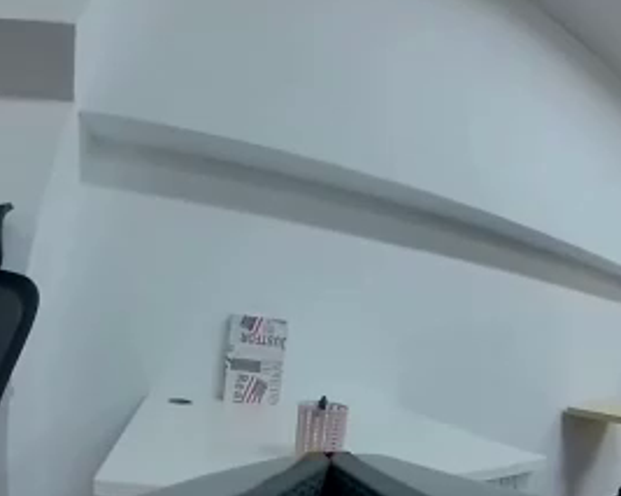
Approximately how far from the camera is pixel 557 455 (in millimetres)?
1343

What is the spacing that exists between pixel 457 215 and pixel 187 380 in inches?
44.78

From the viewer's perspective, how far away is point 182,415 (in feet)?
2.407

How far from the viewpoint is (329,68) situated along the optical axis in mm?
1147

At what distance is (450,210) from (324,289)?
58.1 centimetres

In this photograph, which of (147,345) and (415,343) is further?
(415,343)

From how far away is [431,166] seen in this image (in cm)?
119.8

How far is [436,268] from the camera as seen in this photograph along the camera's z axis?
1304 millimetres

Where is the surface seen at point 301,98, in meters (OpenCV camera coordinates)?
(-0.032, -0.477, 1.084)

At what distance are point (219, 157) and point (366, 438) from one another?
0.915 meters

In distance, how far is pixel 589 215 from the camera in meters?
1.510

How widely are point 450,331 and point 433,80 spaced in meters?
1.007

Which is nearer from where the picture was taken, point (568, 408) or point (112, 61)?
point (112, 61)

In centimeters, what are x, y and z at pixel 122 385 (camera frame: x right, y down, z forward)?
(-54.3, 38.5, 89.6)

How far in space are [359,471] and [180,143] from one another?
1.096 metres

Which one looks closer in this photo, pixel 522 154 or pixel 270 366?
pixel 270 366

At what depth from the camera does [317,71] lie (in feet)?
3.707

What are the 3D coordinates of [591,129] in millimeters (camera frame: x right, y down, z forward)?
(1675, -744, 1717)

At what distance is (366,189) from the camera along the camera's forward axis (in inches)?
47.99

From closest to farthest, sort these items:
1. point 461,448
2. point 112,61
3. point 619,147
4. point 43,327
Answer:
point 461,448 → point 43,327 → point 112,61 → point 619,147

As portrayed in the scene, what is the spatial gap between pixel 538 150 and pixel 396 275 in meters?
0.975

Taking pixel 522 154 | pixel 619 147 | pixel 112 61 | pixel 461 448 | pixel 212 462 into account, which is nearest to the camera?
pixel 212 462

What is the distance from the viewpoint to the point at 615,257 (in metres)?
1.532
